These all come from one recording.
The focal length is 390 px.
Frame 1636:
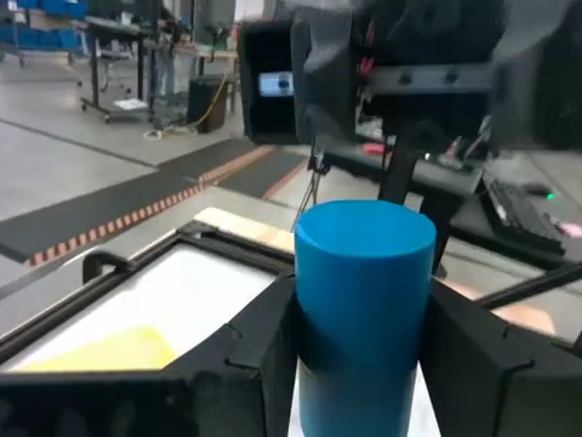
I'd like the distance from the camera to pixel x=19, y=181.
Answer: around 2.67 m
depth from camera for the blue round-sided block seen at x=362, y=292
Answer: around 0.07 m
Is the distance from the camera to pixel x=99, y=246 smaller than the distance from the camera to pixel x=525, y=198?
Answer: no
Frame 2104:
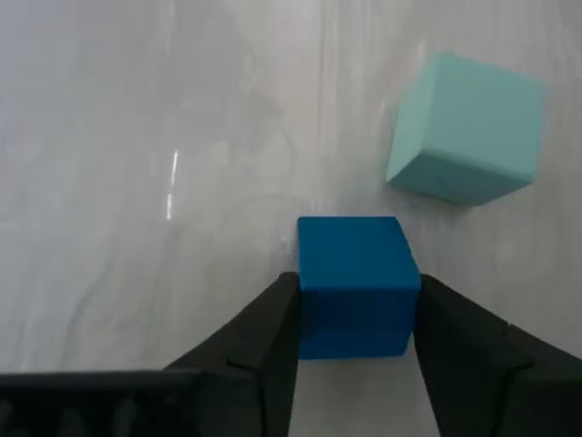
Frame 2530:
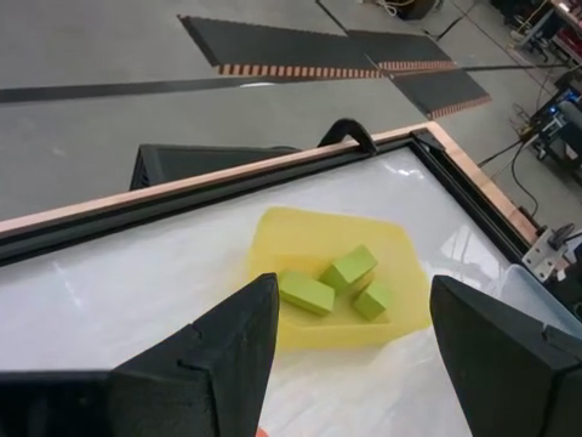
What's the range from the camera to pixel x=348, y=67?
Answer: around 2.68 m
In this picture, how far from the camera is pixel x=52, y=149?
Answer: around 1.39 m
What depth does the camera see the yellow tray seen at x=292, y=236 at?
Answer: around 0.43 m
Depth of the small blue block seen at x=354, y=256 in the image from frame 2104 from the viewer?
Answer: around 0.10 m
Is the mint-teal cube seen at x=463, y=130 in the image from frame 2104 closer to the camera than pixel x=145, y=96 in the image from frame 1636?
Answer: yes
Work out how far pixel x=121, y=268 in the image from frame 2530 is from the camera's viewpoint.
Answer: around 0.36 m
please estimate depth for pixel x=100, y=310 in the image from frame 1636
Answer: around 0.57 m
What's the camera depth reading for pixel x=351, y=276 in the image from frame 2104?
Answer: around 0.09 m
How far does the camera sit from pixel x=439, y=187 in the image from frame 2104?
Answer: around 0.10 m
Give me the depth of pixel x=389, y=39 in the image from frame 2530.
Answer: around 3.32 m
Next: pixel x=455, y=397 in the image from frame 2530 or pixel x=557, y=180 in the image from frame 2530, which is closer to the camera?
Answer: pixel x=455, y=397 in the image from frame 2530
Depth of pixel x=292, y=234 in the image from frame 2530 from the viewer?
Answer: around 0.42 m
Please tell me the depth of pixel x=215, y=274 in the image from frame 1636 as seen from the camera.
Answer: around 0.69 m
